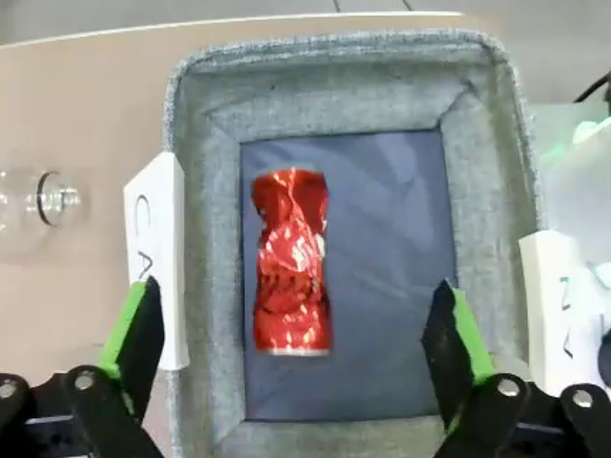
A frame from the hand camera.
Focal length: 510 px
Measure the red can seen at (292,255) to the basket seen at (340,62), straight line.
[A] 5 in
[B] 3 in
=> [A] 5 in
Is the breadth of the red can smaller than 0.88 in?
[A] No
[B] Yes
=> [A] No
Sanity check: how long is the red can really?
[A] 2 in
[B] 5 in
[C] 3 in
[D] 7 in
=> [B] 5 in
